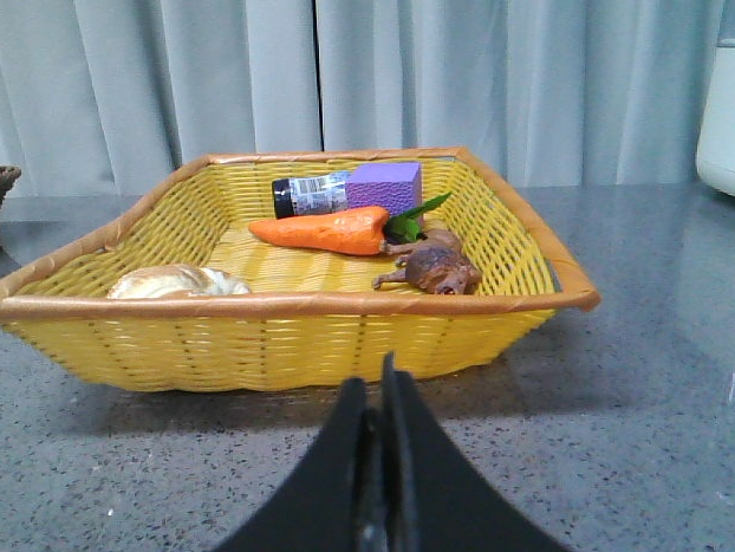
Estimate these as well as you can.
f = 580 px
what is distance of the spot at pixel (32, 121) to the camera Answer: 75.6 centimeters, roughly.
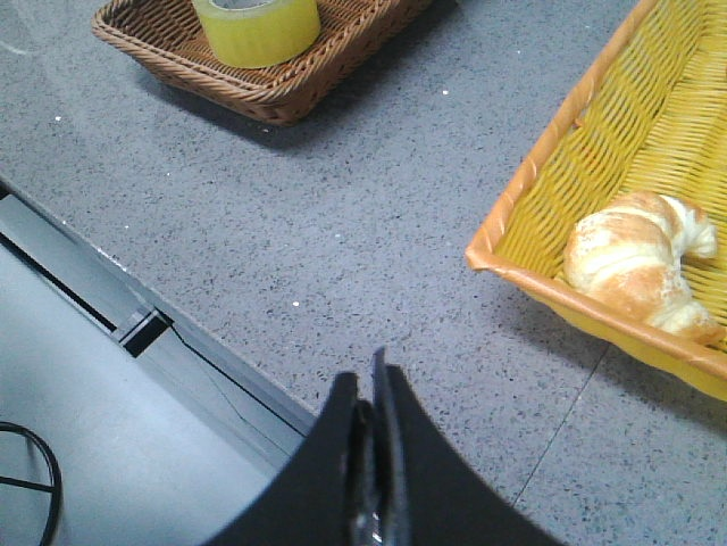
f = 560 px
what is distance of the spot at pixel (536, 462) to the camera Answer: 29.6 centimeters, roughly.
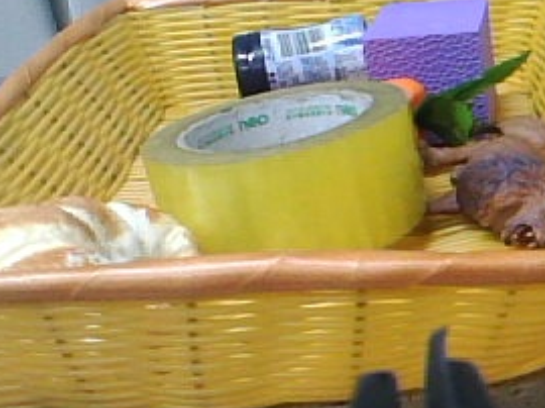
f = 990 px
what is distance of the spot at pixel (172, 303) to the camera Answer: 26.7 centimeters, roughly.
